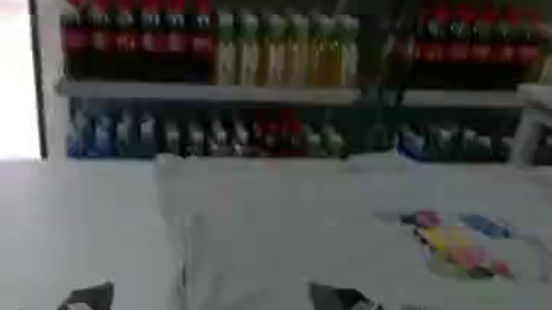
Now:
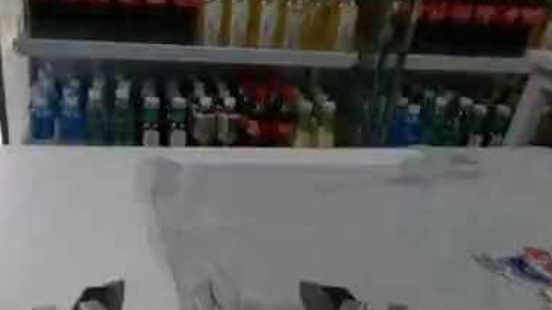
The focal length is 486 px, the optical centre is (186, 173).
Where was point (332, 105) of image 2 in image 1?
[338, 137]
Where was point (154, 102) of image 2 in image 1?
[176, 136]
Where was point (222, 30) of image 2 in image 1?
[235, 71]
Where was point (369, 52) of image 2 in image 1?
[370, 89]
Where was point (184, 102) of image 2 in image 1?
[202, 135]
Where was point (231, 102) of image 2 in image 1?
[244, 135]
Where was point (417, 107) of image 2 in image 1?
[422, 140]
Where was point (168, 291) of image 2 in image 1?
[139, 250]
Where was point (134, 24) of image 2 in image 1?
[157, 68]
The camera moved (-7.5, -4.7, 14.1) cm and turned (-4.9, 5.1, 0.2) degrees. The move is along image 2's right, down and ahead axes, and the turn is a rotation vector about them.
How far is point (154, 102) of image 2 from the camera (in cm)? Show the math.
In image 1: (176, 136)
Lens distortion: small
Without the rotation = (176, 136) rotated by (4.9, -5.1, -0.2) degrees = (132, 94)
Shift in x = 132 - 154 = -22 px
Pixels from centre = 132 - 186 = -54 px
Depth = (focal length * move right - pixels from centre * move ahead) / shift = (486 * (-7.5) - (-54) * 14.1) / (-22) = (-3645 - (-761.4)) / (-22) = -2883.6 / (-22) = 131.1 cm
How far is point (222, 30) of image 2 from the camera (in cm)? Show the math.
In image 1: (235, 71)
Lens distortion: small
Without the rotation = (235, 71) rotated by (4.9, -5.1, -0.2) degrees = (192, 27)
Shift in x = 192 - 222 = -30 px
Pixels from centre = 192 - 186 = 6 px
Depth = (focal length * move right - pixels from centre * move ahead) / shift = (486 * (-7.5) - 6 * 14.1) / (-30) = (-3645 - 84.6) / (-30) = -3729.6 / (-30) = 124.3 cm
